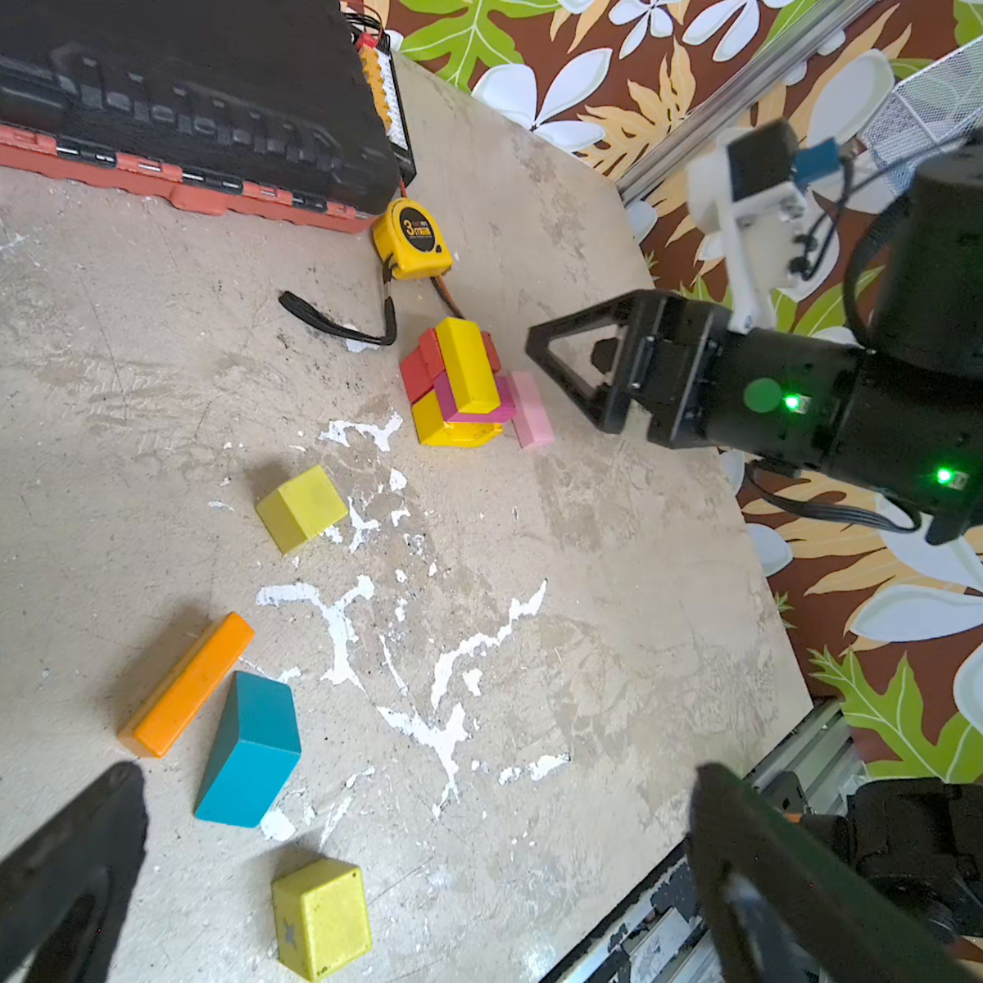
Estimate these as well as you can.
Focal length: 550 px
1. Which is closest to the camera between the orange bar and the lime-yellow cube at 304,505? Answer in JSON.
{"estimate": "orange bar"}
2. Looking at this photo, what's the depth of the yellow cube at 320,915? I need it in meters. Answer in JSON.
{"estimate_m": 0.224}
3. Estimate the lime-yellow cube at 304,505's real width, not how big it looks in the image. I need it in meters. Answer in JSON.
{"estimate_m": 0.041}
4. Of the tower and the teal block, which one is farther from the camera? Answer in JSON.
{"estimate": "tower"}
